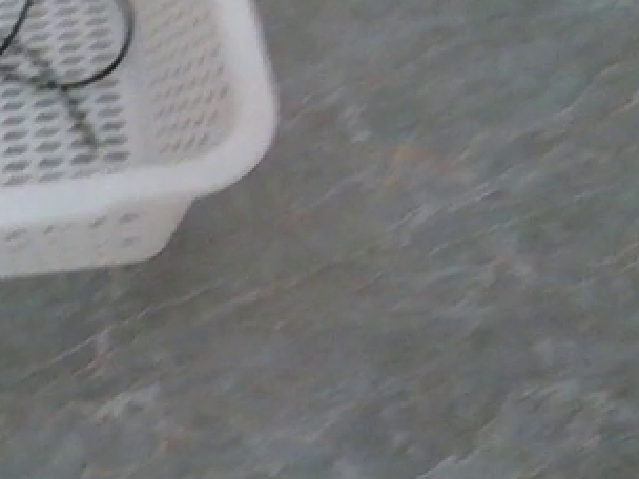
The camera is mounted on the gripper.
**Camera-to-spot at pixel [13, 318] range?
(A) 24cm
(B) 34cm
(C) 48cm
(D) 16cm**
(B) 34cm

**Depth reading at the spot at pixel [72, 391]?
(A) 16cm
(B) 32cm**
(B) 32cm

**what is distance of the spot at pixel [154, 345] to the camera
(A) 338cm
(B) 73cm
(C) 157cm
(D) 34cm**
(D) 34cm

